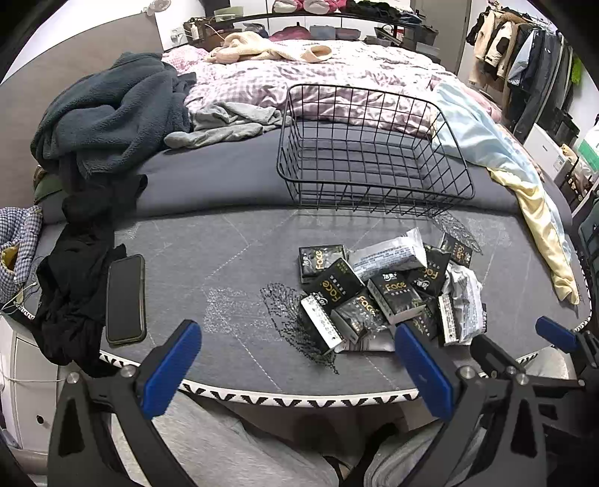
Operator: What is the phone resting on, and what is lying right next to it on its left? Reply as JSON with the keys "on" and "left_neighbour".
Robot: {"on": "grey bed surface", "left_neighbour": "black cloth"}
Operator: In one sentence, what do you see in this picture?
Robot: A messy bed is covered with clothes, bedding, an empty black wire basket, a phone and a heap of small dark boxes and packets, with two grippers in the foreground.
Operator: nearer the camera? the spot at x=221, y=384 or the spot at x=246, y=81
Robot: The spot at x=221, y=384.
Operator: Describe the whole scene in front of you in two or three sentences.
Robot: A cluttered bed with a grey surface holds a black wire basket, a pile of small dark boxes and shiny packets, a phone and some crumpled clothes. Behind it are rumpled checked bedding and, at the back right, a rack of hanging clothes. Black gripper arms with blue pads reach in from the bottom of the view.
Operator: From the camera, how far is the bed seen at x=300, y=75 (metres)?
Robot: 0.519 m.
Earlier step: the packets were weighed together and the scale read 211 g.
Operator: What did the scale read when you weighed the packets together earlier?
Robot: 211 g
